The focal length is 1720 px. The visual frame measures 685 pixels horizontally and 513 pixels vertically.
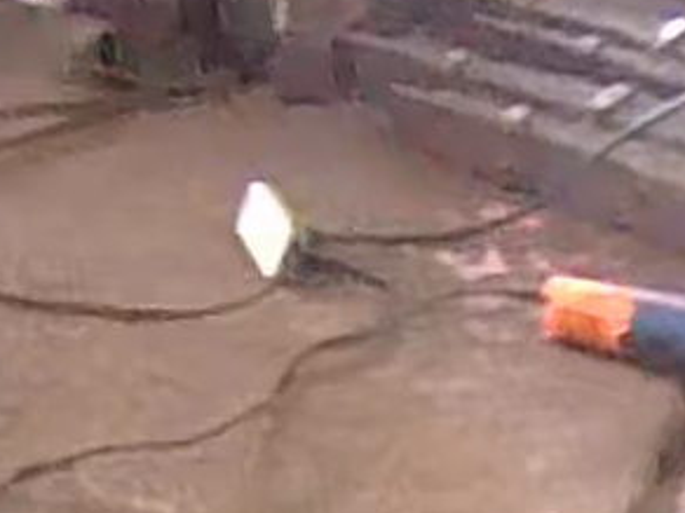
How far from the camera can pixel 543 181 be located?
1758mm

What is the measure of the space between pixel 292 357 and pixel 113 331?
16.2 cm

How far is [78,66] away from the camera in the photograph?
2075 millimetres

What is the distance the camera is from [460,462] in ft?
4.611

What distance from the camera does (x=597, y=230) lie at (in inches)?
67.13

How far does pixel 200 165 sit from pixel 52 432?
0.468m

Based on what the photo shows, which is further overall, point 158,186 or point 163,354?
point 158,186

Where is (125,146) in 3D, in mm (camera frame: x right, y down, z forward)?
(-228, -116, 1797)

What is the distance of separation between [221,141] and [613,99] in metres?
0.425

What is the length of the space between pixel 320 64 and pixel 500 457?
0.743m

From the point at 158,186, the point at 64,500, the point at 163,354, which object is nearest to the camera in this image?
the point at 64,500

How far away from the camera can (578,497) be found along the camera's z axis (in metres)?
1.370

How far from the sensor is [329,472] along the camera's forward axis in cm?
138.9

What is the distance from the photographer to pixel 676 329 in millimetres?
1518

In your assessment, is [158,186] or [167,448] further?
[158,186]

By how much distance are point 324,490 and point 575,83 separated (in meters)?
0.728

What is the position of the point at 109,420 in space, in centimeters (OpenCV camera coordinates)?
(-19.4, 13.6, 143.2)

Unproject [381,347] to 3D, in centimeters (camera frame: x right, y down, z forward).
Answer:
(3.4, 8.1, 154.7)

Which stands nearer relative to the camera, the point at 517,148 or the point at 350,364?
the point at 350,364

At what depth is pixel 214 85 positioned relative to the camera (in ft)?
6.656

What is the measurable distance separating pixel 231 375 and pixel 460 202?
14.65 inches

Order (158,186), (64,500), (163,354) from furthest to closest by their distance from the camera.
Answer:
(158,186) > (163,354) > (64,500)

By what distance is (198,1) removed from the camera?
198.5cm
